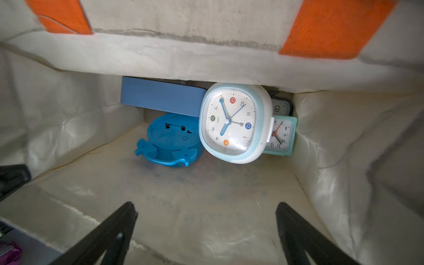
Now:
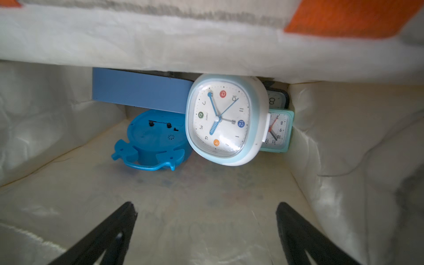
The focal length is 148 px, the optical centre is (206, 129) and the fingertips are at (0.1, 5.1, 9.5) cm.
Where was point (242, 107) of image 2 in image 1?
[249, 112]
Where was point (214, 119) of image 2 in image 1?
[224, 121]
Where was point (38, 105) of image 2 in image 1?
[82, 106]
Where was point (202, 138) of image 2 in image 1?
[213, 139]
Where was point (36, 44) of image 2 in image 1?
[95, 59]
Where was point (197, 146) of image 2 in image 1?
[208, 145]
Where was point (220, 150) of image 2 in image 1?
[229, 149]
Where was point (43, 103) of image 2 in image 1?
[85, 104]
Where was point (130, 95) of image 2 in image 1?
[152, 100]
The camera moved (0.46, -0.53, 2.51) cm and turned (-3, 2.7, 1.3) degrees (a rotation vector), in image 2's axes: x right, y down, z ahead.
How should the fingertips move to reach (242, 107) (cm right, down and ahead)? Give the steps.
Same point in image 1: (249, 112)
Lens distortion: small
Without the rotation = (249, 112) rotated by (3, -2.7, -1.3) degrees = (241, 103)
Shift in y = 103 - 107 = -4 px, too small to triangulate
Estimated depth ≈ 16.2 cm
Right of the camera ≈ 3.9 cm
Down from the camera ≈ -2.2 cm
From the fingertips = (right, down, depth) - fingertips = (3.9, -2.2, 16.2) - (0.1, 5.1, 9.5) = (3.8, -7.3, 6.7) cm
Between the fingers? no
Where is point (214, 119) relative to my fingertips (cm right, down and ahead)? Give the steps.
Same point in image 1: (224, 121)
Lens distortion: small
Without the rotation = (224, 121) rotated by (3, -2.7, -1.3) degrees = (217, 113)
Shift in y = 113 - 119 = -6 px, too small to triangulate
Estimated depth ≈ 17.3 cm
Right of the camera = (x - centre x) × depth / focal length = (214 - 206) × 17.3 / 148 = 0.9 cm
Down from the camera = (y - centre y) × depth / focal length = (119 - 129) × 17.3 / 148 = -1.2 cm
From the fingertips = (right, down, depth) - fingertips = (0.9, -1.2, 17.3) - (0.1, 5.1, 9.5) = (0.8, -6.3, 7.8) cm
Between the fingers? no
